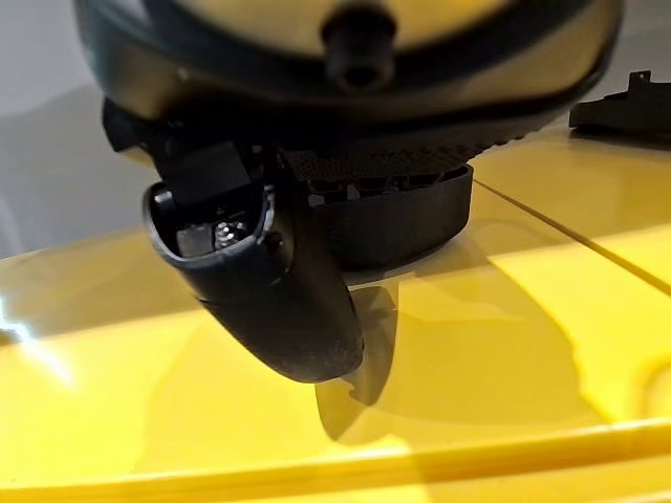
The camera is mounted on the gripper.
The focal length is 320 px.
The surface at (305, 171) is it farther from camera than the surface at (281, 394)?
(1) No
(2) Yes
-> (1) No
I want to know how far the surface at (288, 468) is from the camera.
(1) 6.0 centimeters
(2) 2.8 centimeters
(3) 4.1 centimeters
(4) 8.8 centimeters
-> (4) 8.8 centimeters
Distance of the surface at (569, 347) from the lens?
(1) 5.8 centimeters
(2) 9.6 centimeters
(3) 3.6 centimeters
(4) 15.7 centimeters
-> (2) 9.6 centimeters
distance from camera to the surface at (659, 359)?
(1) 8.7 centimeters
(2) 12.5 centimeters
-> (1) 8.7 centimeters
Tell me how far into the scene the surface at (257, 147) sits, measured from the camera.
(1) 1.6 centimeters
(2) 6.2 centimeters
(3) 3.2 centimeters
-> (2) 6.2 centimeters
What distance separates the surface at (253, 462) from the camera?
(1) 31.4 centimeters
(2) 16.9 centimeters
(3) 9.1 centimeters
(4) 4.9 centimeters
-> (3) 9.1 centimeters
